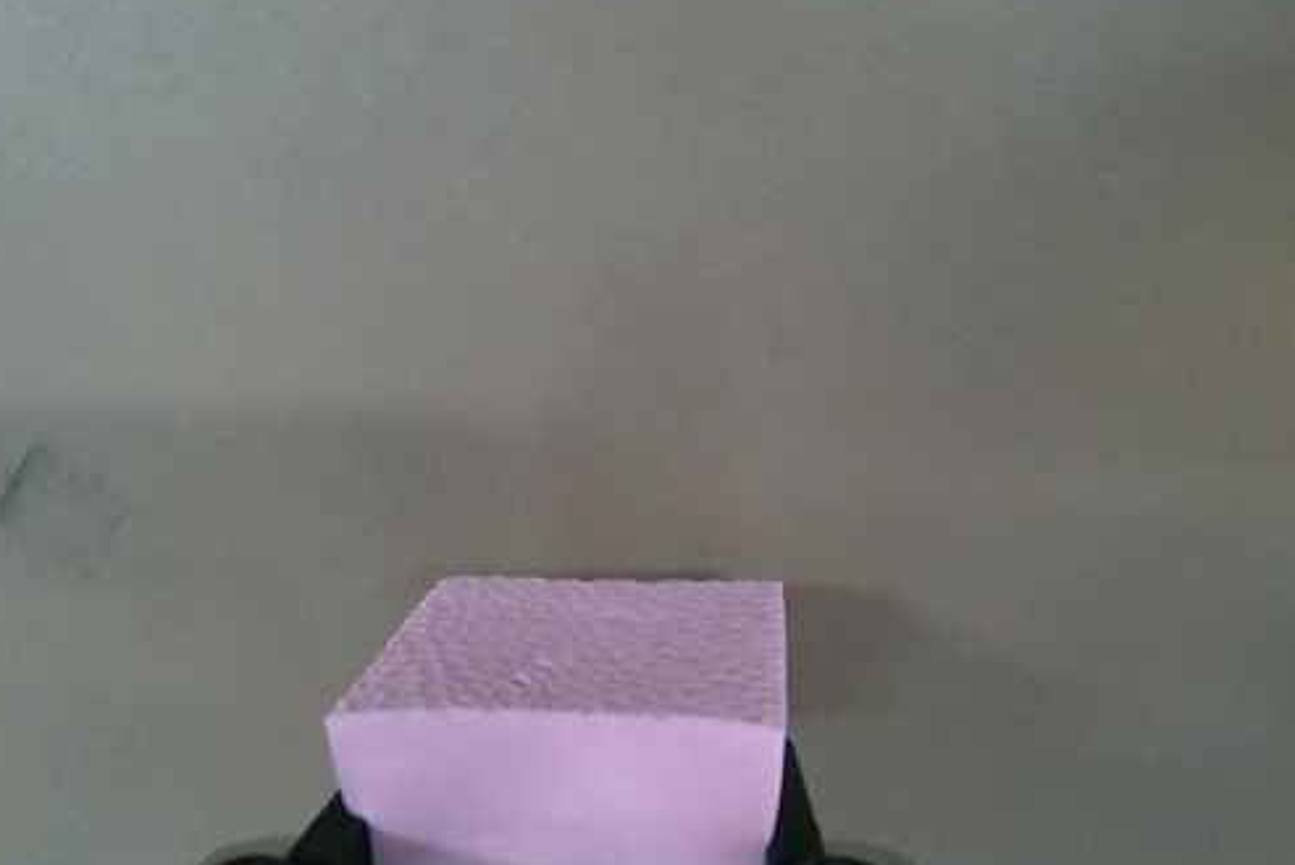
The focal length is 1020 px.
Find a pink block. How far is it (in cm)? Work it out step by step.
Location: (558, 748)
Opposite edges: (371, 820), (773, 820)
Span in the image = 773 − 371 = 402 px
Real span ≈ 5.2 cm
Distance from the camera = focal length × real span ÷ span in the image = 1020 × 5.2 ÷ 402 = 13.2 cm
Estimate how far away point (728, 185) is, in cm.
18.9
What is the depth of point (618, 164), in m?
0.189
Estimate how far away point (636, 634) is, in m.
0.154
